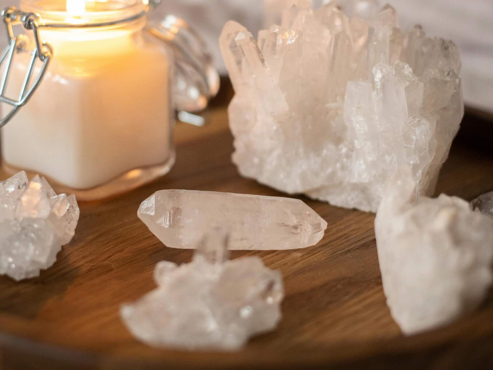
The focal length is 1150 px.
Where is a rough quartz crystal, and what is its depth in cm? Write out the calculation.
Pixel: (340, 101)
Edge pixels: (234, 91), (461, 109)
Span in pixels = sqrt((461 - 234)^2 + (109 - 91)^2) = 228 px
Actual span ≈ 7.5 cm
Depth = focal length * actual span / span in pixels = 1150 * 7.5 / 228 = 37.8 cm
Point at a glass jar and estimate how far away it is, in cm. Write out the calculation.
Pixel: (93, 91)
Edge pixels: (1, 141), (194, 40)
Span in pixels = sqrt((194 - 1)^2 + (141 - 40)^2) = 218 px
Actual span ≈ 7.1 cm
Depth = focal length * actual span / span in pixels = 1150 * 7.1 / 218 = 37.5 cm
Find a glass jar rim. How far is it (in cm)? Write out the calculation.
Pixel: (95, 7)
Edge pixels: (20, 7), (150, 5)
Span in pixels = sqrt((150 - 20)^2 + (7 - 5)^2) = 130 px
Actual span ≈ 4.3 cm
Depth = focal length * actual span / span in pixels = 1150 * 4.3 / 130 = 38.0 cm
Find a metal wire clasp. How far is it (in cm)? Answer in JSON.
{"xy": [7, 61], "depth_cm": 38.1}
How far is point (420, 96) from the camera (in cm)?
35.6
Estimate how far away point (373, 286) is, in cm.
32.9
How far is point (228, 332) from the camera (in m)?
0.291
